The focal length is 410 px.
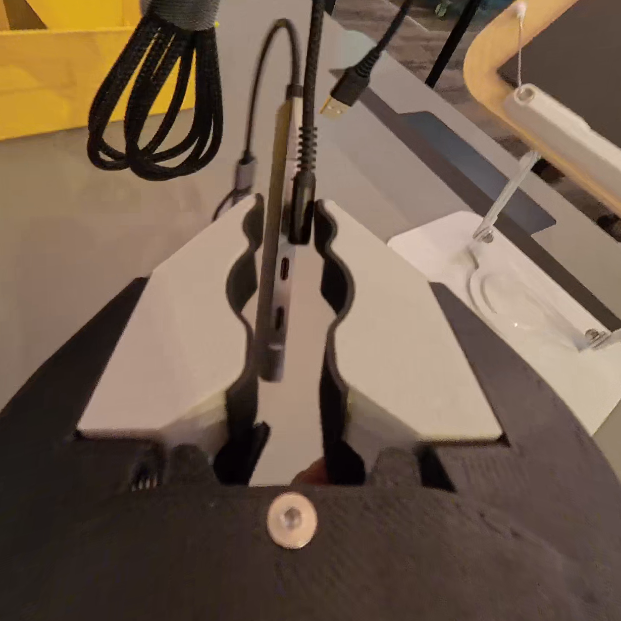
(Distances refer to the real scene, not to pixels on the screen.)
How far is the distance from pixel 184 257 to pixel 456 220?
424mm

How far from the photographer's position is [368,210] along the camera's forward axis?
433 mm

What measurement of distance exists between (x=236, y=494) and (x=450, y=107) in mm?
730

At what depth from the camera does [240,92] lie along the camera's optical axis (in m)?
0.486

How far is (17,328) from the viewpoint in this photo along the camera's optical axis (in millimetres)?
261

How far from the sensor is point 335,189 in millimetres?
436

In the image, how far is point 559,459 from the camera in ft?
0.220

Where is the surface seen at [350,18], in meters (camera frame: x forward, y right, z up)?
(2.613, 0.288, 2.117)

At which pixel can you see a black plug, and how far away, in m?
(301,202), 0.132 m

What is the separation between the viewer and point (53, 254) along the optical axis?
294 mm

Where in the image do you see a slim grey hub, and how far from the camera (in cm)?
(277, 307), 15.2 cm

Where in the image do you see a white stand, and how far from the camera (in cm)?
(513, 307), 40.1 cm

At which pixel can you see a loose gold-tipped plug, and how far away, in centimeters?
(343, 92), 21.4 centimeters

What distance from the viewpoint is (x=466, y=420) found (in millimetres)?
71

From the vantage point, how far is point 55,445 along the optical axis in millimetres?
64

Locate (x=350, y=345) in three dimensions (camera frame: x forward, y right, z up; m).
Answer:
(0.081, 0.007, -0.005)
